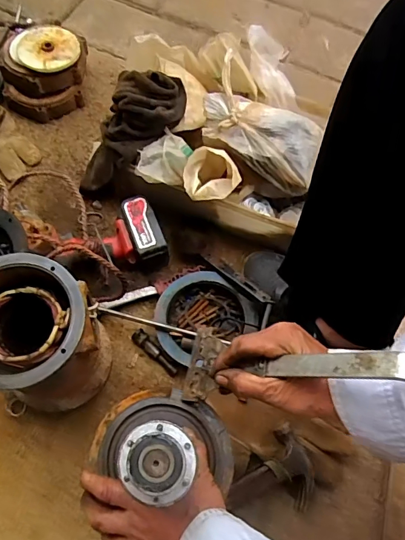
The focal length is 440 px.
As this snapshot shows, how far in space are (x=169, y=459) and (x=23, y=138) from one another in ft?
2.277

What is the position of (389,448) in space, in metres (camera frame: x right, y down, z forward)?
(0.148, 0.142, 0.354)

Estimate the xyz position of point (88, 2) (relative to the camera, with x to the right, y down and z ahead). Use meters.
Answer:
(-0.244, -0.568, 0.957)

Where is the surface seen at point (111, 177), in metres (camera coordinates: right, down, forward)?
(-0.150, -0.151, 0.719)

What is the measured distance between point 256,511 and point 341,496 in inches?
4.56

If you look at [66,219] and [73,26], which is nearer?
[66,219]

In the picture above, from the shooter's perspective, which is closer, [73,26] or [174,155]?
[174,155]

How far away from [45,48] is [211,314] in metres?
0.549

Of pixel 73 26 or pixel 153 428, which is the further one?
pixel 73 26

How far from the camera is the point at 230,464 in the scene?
435 millimetres

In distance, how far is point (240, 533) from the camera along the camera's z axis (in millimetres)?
343

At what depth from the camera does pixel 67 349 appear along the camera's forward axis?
0.435 meters

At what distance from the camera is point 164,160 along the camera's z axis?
63.5 centimetres

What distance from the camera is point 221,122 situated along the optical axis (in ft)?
2.070

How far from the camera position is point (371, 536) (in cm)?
58.0

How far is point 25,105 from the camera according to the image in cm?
79.5

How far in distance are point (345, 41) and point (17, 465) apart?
97.7cm

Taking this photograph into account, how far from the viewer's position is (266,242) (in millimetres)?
712

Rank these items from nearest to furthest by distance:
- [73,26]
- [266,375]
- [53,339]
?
[266,375], [53,339], [73,26]

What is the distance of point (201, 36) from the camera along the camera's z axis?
0.936 meters

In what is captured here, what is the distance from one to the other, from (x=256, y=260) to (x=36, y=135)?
467 millimetres

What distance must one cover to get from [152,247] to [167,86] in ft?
0.739

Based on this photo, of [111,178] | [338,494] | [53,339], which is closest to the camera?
[53,339]
